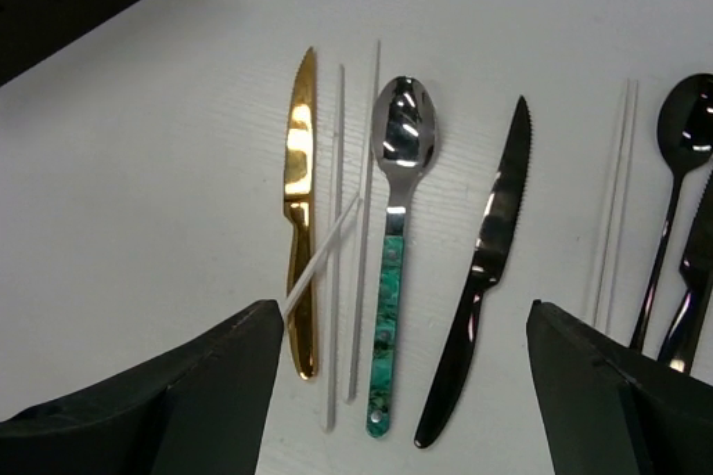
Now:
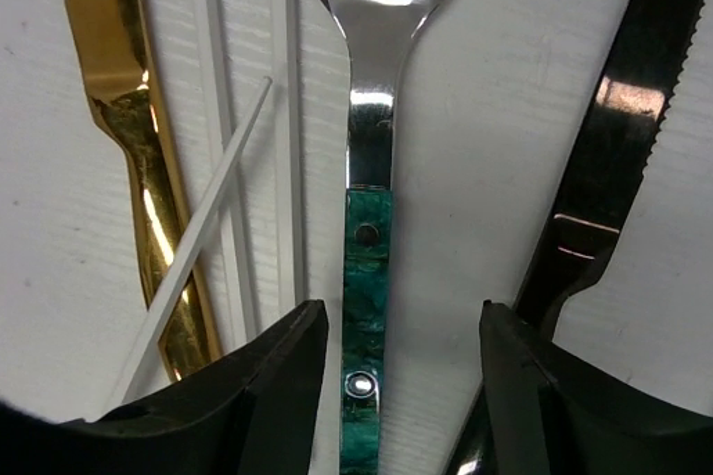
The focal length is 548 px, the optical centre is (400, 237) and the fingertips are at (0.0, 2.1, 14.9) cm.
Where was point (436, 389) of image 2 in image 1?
[423, 347]
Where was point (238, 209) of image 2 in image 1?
[336, 252]
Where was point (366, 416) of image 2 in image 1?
[386, 354]
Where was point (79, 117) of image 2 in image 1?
[277, 213]
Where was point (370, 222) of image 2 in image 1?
[393, 250]
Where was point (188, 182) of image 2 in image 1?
[316, 240]
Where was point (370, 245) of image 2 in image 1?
[393, 260]
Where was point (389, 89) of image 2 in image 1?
[404, 205]
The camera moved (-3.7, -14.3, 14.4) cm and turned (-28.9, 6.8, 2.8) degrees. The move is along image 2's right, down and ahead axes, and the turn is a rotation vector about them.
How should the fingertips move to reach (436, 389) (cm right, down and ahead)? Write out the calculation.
In image 1: (423, 347)
Lens distortion: small
Corrected for the turn = (423, 347) rotated by (28.9, -6.8, -2.8) degrees = (355, 64)
Disparity in y = 64 - 389 = -325 px
Pixels from centre = 64 - 237 = -173 px
Depth = (focal length × move down - pixels from centre × move ahead) / disparity = (548 × (-14.3) - (-173) × 14.4) / (-325) = (-7836.4 - (-2491.2)) / (-325) = -5345.2 / (-325) = 16.4 cm
Right of the camera = (x - centre x) × depth / focal length = (436 - 400) × 16.4 / 548 = 1.1 cm
Down from the camera = (y - centre y) × depth / focal length = (389 - 237) × 16.4 / 548 = 4.5 cm
From the fingertips = (right, down, depth) - fingertips = (1.1, 4.5, 16.4) - (0.0, 2.1, 14.9) = (1.1, 2.4, 1.5) cm
Between the fingers? no
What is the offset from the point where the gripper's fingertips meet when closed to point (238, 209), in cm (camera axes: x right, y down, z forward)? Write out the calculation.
In image 1: (336, 252)
Lens distortion: small
Corrected for the turn = (336, 252) rotated by (28.9, -6.8, -2.8) degrees = (248, -44)
Disparity in y = -44 - 209 = -253 px
Pixels from centre = -44 - 237 = -281 px
Depth = (focal length × move down - pixels from centre × move ahead) / disparity = (548 × (-14.3) - (-281) × 14.4) / (-253) = (-7836.4 - (-4046.4)) / (-253) = -3790 / (-253) = 15.0 cm
Right of the camera = (x - centre x) × depth / focal length = (238 - 400) × 15.0 / 548 = -4.4 cm
Down from the camera = (y - centre y) × depth / focal length = (209 - 237) × 15.0 / 548 = -0.8 cm
From the fingertips = (right, down, depth) - fingertips = (-4.4, -0.8, 15.0) - (0.0, 2.1, 14.9) = (-4.4, -2.9, 0.1) cm
Between the fingers? no
